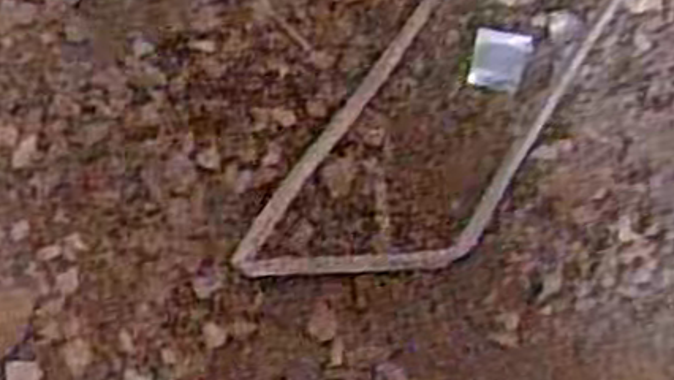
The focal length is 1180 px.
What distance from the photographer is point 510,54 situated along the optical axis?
834 millimetres

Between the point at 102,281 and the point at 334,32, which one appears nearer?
the point at 102,281

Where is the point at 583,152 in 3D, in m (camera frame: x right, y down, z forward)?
(0.169, -0.026, 0.807)

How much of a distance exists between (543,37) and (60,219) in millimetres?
355

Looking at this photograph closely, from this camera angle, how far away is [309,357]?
742mm

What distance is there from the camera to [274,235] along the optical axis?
2.516 ft

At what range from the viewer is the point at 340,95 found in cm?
81.1

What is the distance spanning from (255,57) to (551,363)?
289mm

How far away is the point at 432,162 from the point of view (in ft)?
2.582

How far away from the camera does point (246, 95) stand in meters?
0.814

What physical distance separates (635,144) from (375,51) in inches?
7.50

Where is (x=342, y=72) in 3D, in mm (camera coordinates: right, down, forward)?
(4, -82, 821)

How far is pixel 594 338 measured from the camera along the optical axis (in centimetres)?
75.9

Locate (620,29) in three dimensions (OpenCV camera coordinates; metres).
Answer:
(0.202, -0.114, 0.831)

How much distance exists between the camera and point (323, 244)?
30.37 inches

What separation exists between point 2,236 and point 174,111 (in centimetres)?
14.0

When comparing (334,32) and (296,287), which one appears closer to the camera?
(296,287)

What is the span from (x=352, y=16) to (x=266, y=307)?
22.5cm

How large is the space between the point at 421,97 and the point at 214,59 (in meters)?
0.148

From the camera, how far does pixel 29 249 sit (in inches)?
30.24
